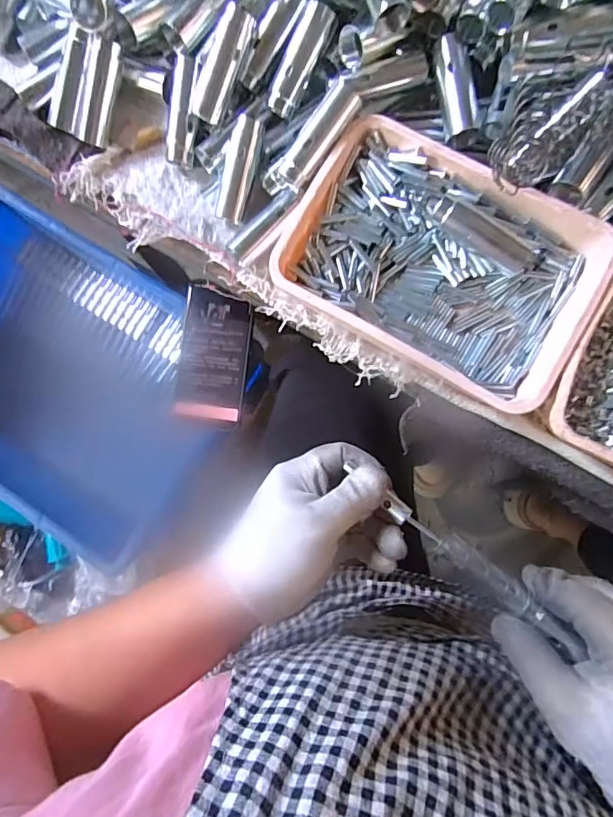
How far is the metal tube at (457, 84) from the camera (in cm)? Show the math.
Opposite edges: (446, 34), (466, 149)
Actual span across the view ≈ 8.1 cm
Span in the image = √((466 − 446)² + (149 − 34)²) = 117 px
Focal length ≈ 500 px
Distance = focal length × actual span ÷ span in the image = 500 × 8.1 ÷ 117 = 34.6 cm
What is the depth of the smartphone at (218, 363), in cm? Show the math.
Opposite edges: (221, 292), (204, 422)
Actual span across the view ≈ 14.1 cm
Span in the image = √((221 − 204)² + (422 − 292)²) = 131 px
Distance = focal length × actual span ÷ span in the image = 500 × 14.1 ÷ 131 = 53.8 cm
